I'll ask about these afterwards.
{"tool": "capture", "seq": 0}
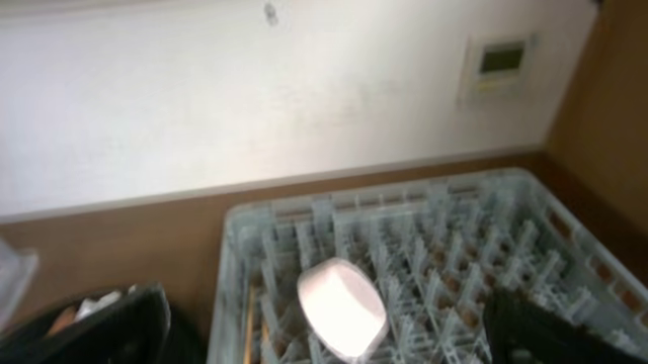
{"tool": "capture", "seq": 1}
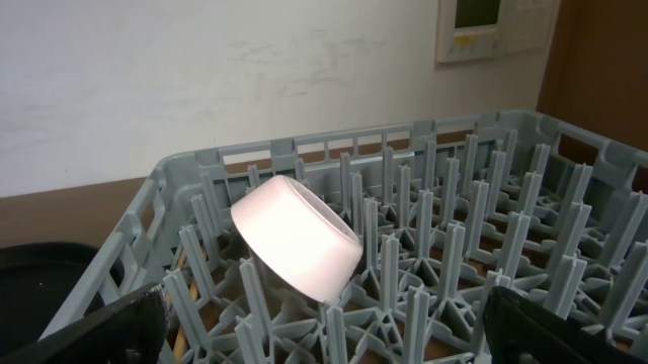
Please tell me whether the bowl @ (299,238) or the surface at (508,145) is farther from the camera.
I think the surface at (508,145).

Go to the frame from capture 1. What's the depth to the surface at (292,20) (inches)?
That's 21.4 inches.

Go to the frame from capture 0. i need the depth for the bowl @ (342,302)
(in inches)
14.4 inches or so.

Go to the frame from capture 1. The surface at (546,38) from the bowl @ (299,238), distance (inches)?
It comes to 26.8 inches.

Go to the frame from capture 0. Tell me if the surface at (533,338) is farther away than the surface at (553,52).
No

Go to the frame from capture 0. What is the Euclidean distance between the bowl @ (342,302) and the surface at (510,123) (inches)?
Approximately 23.8 inches.

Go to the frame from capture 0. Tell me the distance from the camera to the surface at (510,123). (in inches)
Roughly 28.8 inches.

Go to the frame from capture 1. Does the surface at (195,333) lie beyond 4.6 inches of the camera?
Yes

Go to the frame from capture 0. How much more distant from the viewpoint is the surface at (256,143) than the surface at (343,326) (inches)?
Something like 12.3 inches.

